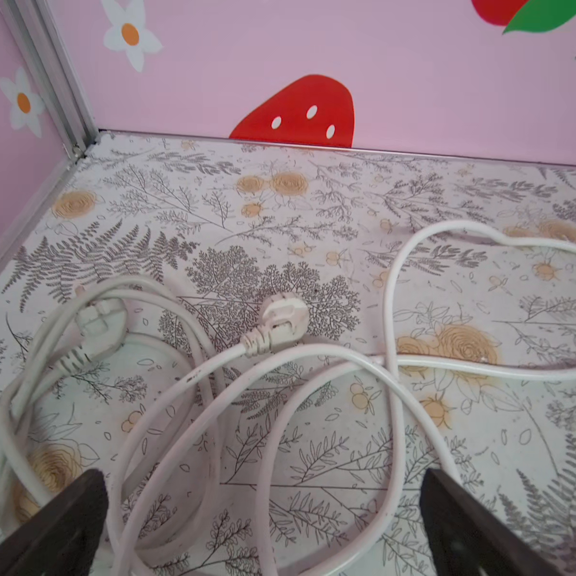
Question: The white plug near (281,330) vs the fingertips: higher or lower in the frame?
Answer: higher

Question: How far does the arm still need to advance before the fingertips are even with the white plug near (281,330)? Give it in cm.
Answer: 10.4

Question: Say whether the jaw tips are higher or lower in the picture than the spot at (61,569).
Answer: higher

